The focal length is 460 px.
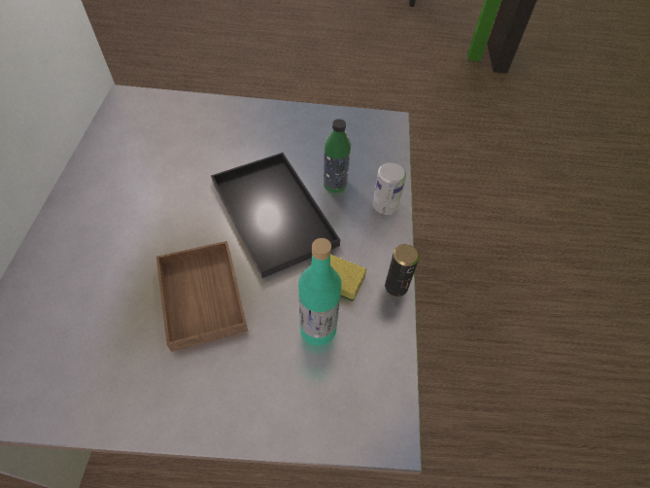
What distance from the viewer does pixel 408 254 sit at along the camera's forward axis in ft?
2.972

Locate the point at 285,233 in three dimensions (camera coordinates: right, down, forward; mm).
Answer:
(-93, -24, 1089)

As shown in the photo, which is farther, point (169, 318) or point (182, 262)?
point (182, 262)

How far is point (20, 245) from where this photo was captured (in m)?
1.053

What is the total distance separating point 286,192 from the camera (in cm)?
116.2

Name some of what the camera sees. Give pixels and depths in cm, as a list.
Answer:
- can (389, 188): 105.0 cm
- bottle (336, 157): 107.2 cm
- tray (199, 296): 98.8 cm

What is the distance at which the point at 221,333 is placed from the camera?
92.0 centimetres

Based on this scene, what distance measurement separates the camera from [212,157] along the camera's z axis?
122.8cm

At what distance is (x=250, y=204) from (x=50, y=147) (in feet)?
1.606

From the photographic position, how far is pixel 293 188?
1.172 m

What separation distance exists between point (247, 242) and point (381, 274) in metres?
0.312

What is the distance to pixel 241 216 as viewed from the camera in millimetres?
1115

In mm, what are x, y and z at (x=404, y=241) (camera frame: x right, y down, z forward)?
(192, -6, 1089)

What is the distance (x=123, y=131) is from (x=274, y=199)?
0.480 meters

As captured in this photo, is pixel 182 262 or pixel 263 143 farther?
pixel 263 143

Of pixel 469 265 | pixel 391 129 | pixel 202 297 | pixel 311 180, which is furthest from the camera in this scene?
pixel 469 265

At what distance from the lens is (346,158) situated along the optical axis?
1.085m

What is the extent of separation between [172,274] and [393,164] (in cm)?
55.5
